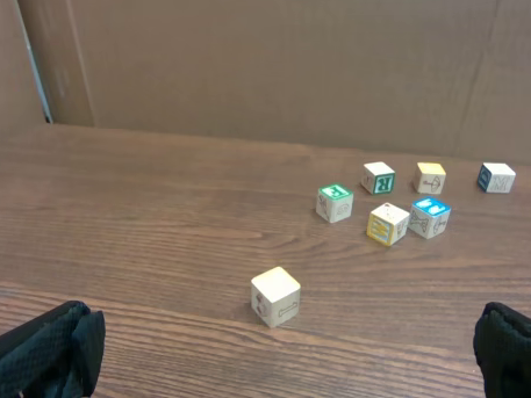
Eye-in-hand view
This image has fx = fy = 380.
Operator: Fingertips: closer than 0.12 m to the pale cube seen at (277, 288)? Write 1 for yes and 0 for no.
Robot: 0
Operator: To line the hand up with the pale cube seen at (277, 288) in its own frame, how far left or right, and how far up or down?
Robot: right by 0.002 m and down by 0.126 m
